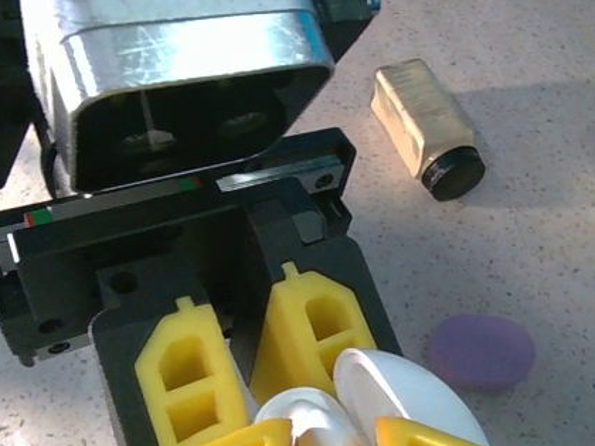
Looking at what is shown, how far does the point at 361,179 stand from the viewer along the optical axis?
16.06 inches

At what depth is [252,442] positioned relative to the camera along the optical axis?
0.081m

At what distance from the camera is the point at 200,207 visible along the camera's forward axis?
0.130m

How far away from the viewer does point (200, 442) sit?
0.109 m

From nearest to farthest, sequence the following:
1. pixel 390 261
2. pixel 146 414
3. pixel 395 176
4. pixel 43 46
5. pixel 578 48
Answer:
pixel 43 46
pixel 146 414
pixel 390 261
pixel 395 176
pixel 578 48

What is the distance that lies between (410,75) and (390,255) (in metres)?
0.136

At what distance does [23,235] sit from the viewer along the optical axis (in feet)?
0.383

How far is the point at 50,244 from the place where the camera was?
0.383ft

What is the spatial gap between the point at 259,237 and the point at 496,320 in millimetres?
231

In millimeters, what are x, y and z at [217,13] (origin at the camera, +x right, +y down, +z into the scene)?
(-11, -30, 81)

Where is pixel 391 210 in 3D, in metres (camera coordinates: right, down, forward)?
(0.067, -0.009, 0.393)

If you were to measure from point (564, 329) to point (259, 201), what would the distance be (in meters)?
0.280

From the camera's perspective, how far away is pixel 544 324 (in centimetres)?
34.1

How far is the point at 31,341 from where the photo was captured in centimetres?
13.5

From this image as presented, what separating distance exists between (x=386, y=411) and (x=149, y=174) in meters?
0.065

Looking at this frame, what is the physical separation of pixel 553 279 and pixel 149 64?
1.137ft

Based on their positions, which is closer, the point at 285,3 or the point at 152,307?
the point at 285,3

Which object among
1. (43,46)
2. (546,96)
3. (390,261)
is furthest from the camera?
(546,96)

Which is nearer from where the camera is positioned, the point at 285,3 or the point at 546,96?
the point at 285,3

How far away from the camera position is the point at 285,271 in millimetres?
129

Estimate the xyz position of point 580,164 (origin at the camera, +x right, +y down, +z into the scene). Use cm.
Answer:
(21.7, -4.4, 41.3)

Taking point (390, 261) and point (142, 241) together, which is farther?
point (390, 261)

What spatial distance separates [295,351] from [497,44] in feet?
1.483
